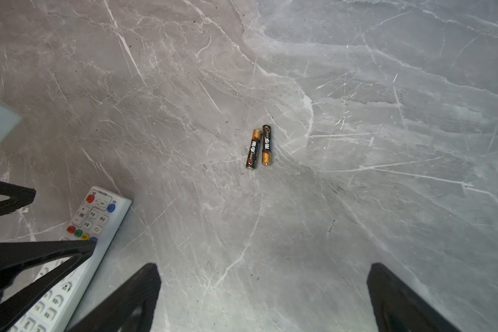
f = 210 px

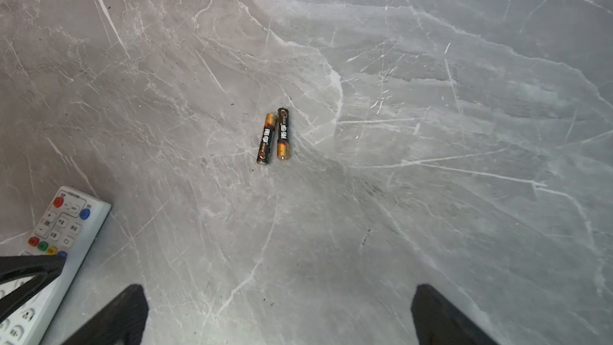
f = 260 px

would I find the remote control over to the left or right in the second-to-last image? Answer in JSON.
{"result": "left"}

